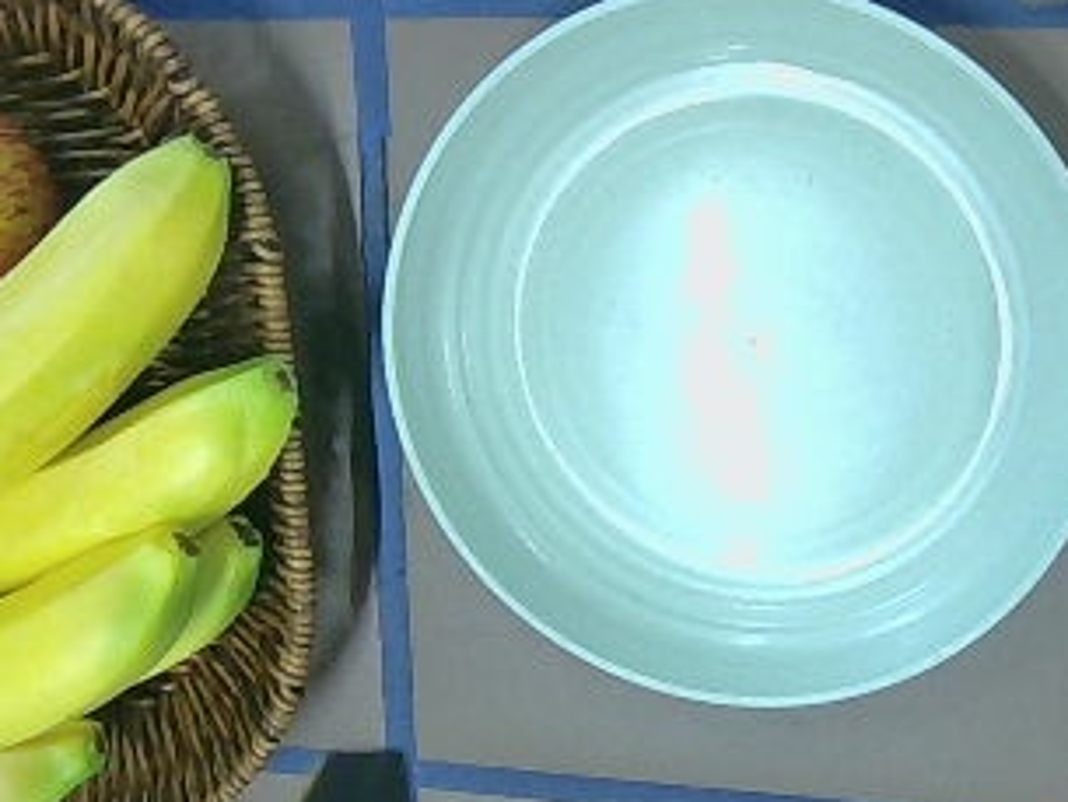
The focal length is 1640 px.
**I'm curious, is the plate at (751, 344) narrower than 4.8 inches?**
no

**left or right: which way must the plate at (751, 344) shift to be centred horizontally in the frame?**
left

